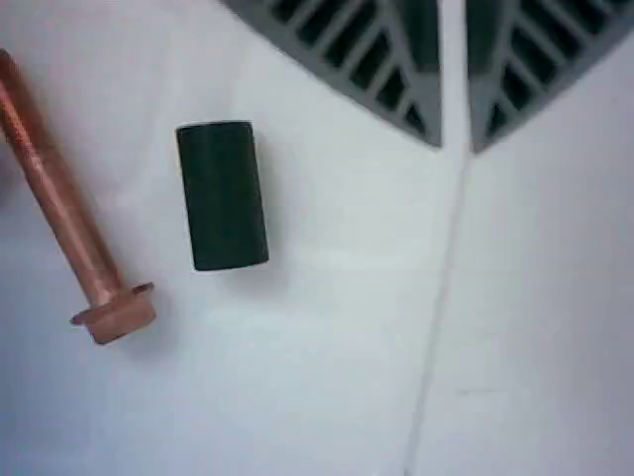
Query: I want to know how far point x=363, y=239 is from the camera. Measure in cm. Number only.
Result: 24.0
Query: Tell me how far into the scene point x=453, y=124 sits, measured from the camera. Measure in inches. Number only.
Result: 9.6
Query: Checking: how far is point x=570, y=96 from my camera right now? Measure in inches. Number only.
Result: 9.7
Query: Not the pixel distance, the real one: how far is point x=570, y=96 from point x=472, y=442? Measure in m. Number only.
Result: 0.194
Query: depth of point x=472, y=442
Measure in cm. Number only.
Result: 23.8
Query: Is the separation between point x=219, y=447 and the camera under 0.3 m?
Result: yes
